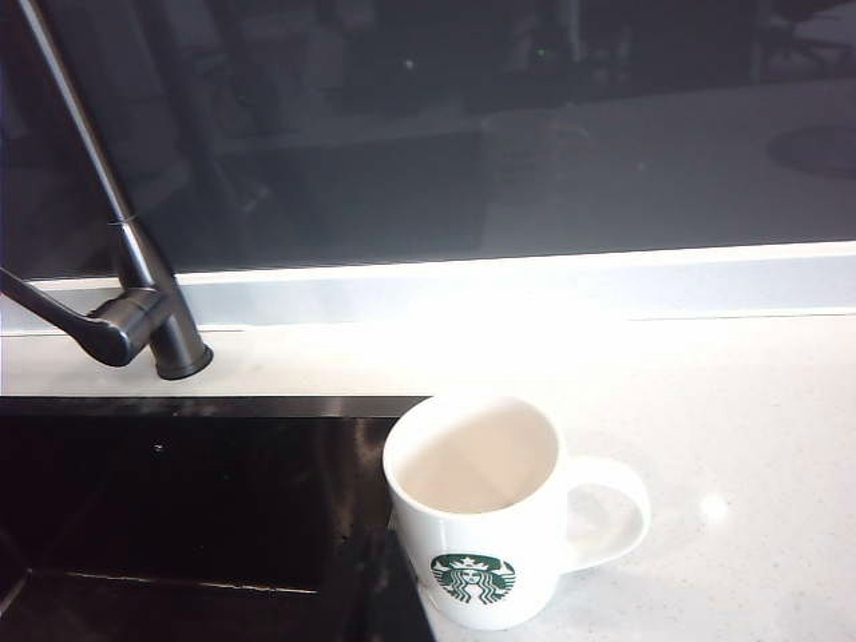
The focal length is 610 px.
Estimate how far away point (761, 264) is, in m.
0.47
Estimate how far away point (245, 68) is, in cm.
46.6
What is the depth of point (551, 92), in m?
0.45
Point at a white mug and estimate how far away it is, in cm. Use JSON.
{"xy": [479, 471], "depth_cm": 33.5}
